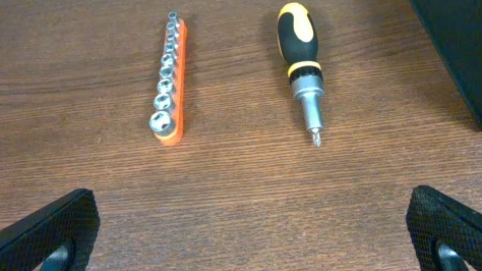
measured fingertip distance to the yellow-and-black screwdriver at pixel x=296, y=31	174 millimeters
